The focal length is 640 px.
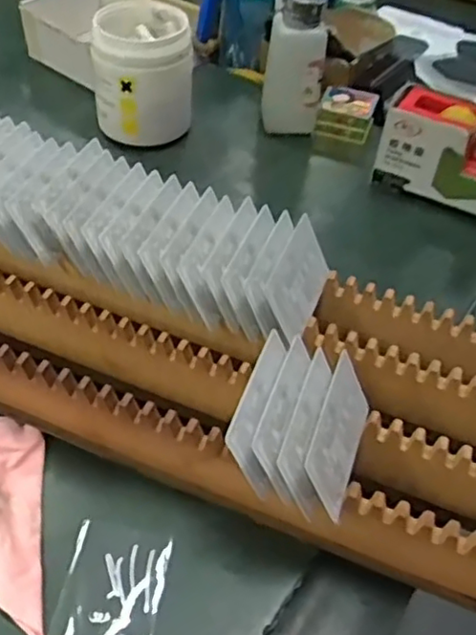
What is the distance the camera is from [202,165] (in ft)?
2.132

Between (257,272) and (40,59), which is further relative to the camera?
(40,59)

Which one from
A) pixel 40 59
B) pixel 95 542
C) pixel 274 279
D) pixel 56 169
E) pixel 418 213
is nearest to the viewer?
pixel 95 542

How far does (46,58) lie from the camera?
741mm

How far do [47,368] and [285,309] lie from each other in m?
0.154

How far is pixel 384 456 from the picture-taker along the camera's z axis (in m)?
0.396

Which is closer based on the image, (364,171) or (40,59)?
(364,171)

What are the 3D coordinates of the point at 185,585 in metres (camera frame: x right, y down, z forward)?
(-0.030, 0.157, 0.360)

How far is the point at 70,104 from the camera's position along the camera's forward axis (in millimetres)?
686

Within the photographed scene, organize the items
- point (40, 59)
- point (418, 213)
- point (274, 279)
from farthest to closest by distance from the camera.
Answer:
1. point (40, 59)
2. point (418, 213)
3. point (274, 279)

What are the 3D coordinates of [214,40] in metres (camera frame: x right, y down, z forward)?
(-0.030, -0.333, 0.823)

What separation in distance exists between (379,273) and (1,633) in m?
0.407

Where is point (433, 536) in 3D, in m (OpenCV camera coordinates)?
(0.107, 0.120, 0.348)

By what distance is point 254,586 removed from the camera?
36.4 cm

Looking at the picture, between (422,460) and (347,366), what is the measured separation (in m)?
0.076

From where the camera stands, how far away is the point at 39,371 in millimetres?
379

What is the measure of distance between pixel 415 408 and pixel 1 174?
12.82 inches

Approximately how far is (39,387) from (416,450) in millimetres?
231

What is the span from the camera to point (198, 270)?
41.4 cm

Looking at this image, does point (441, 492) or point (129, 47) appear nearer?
point (441, 492)

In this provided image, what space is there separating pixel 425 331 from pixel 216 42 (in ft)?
1.729

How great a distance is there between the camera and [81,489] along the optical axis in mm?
398

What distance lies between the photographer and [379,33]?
30.30 inches
